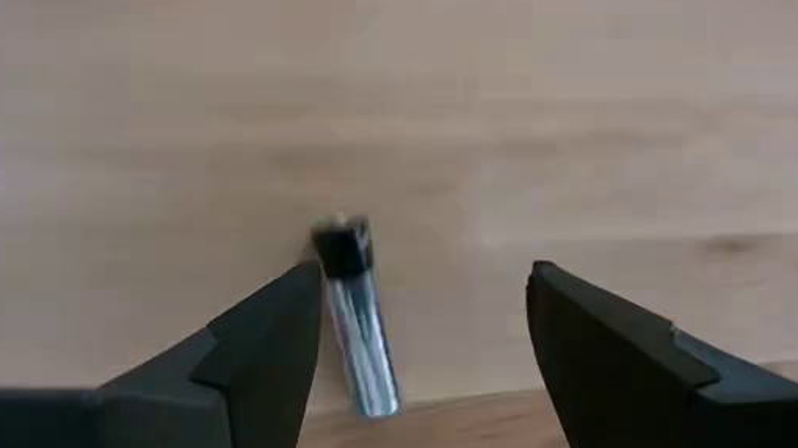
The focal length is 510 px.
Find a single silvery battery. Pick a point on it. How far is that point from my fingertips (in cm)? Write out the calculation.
Where the fingertips would meet: at (431, 289), depth: about 11.0 cm
Single silvery battery: at (356, 325), depth: about 13.5 cm
Forward = object depth - fingertip depth = 13.5 - 11.0 = 2.5 cm
Right of the fingertips: about -1.8 cm
Down from the fingertips: about 1.4 cm
Distance = sqrt(forward^2 + right^2 + down^2) = sqrt(2.5^2 + (-1.8)^2 + 1.4^2) = 3.4 cm
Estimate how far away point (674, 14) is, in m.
0.152
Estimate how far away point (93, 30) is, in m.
0.116
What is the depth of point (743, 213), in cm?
16.5
